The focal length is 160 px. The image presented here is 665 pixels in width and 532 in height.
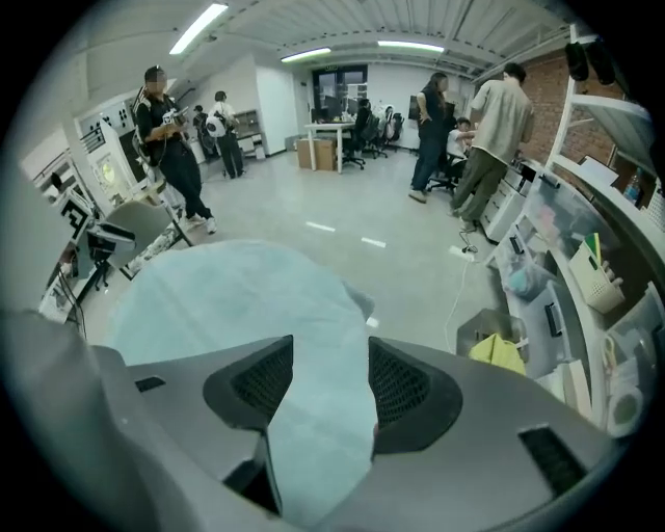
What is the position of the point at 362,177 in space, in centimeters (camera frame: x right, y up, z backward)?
(46.5, 130.2, -218.1)

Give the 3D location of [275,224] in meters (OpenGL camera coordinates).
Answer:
(-0.527, 0.361, -1.421)

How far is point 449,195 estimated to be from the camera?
73.14 inches

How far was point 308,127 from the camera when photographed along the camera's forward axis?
6.202ft

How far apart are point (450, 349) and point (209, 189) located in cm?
383.4

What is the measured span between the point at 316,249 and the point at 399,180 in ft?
6.198

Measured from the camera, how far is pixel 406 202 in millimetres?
1664

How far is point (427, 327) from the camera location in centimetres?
76.2

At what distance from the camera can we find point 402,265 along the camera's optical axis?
106.0cm

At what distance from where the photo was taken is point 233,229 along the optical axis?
1424mm

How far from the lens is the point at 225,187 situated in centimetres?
227.1

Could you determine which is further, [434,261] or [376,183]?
[376,183]

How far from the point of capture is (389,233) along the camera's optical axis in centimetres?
129.1

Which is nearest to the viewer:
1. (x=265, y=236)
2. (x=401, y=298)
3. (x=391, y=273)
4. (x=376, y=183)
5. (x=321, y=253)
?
(x=401, y=298)

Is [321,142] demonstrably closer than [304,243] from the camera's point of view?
No

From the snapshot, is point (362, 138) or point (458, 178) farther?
point (362, 138)

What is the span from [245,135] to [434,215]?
13.177ft

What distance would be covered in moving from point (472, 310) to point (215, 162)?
521.1 centimetres

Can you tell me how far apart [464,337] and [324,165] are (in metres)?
2.776

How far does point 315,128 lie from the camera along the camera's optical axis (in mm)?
1883

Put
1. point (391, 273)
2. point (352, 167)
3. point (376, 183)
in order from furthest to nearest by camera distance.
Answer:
point (352, 167) > point (376, 183) > point (391, 273)

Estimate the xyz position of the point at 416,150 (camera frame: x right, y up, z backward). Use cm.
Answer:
(252.7, 336.9, -374.6)

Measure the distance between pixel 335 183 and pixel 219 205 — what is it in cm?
163.2
